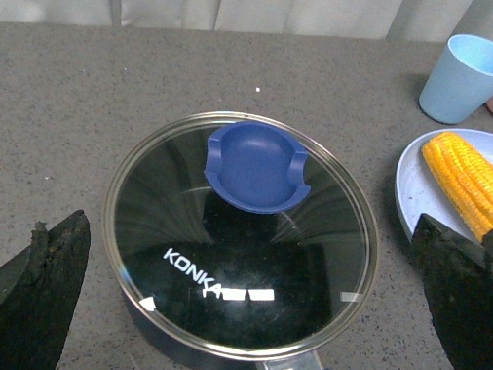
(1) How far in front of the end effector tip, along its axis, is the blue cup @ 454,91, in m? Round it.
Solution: Around 0.33 meters forward.
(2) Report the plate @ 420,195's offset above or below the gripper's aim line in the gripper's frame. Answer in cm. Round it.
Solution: It's 16 centimeters down in the gripper's frame.
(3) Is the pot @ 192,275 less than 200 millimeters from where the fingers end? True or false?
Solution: True
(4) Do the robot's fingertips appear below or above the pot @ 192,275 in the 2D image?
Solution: The robot's fingertips appear above the pot @ 192,275 in the 2D image.
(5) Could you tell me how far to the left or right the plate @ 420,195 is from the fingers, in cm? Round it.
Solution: Best guess: 19 centimeters right.
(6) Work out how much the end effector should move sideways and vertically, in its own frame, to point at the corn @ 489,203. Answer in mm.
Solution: It's 227 millimeters right and 133 millimeters down in the gripper's frame.
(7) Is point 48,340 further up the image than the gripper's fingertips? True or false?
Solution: False.
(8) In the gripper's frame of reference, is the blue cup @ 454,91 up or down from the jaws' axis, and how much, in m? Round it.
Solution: Move the gripper 0.09 meters down.
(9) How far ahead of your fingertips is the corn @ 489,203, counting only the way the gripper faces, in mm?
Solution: 186 millimeters in the pointing direction.
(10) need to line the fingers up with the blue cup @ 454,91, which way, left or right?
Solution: I'm going with right.
